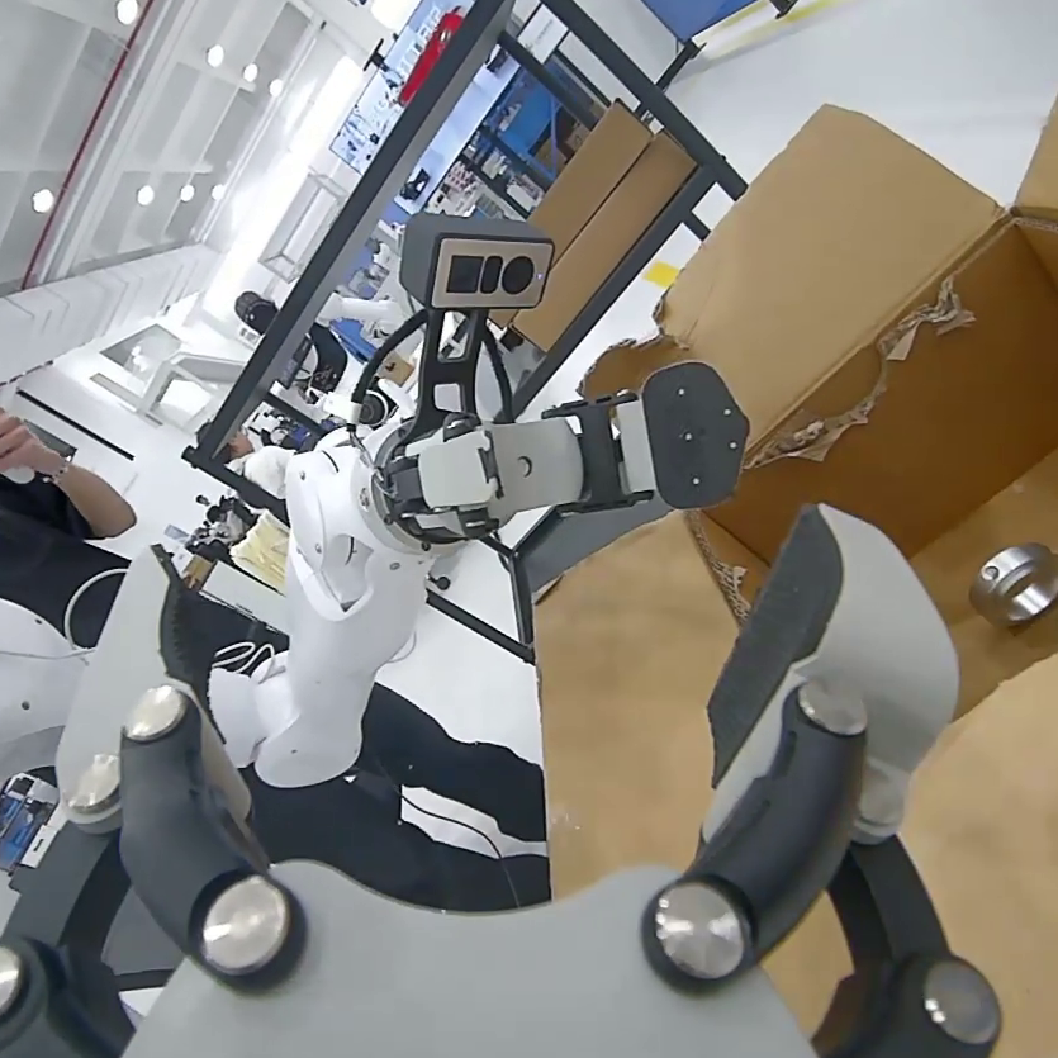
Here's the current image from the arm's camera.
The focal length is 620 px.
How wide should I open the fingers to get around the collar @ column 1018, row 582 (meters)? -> roughly 0.051 m
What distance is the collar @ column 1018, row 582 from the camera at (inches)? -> That's 13.0 in.
